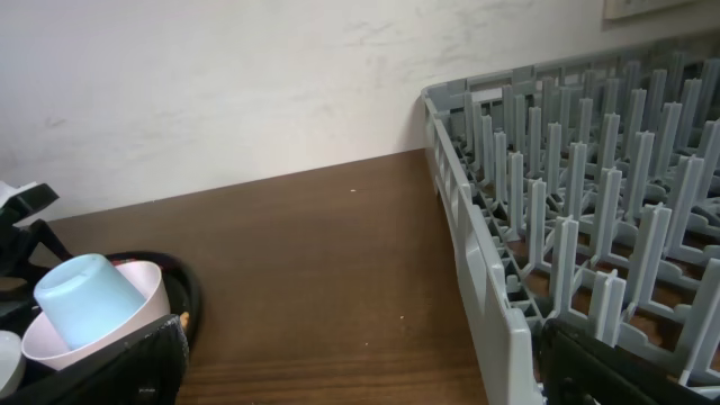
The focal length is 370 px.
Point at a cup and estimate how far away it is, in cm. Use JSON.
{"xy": [88, 298], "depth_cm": 31.1}
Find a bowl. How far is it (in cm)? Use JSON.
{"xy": [46, 349], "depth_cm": 31.3}
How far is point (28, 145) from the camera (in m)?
0.630
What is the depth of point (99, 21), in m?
0.534
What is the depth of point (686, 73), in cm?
46.4
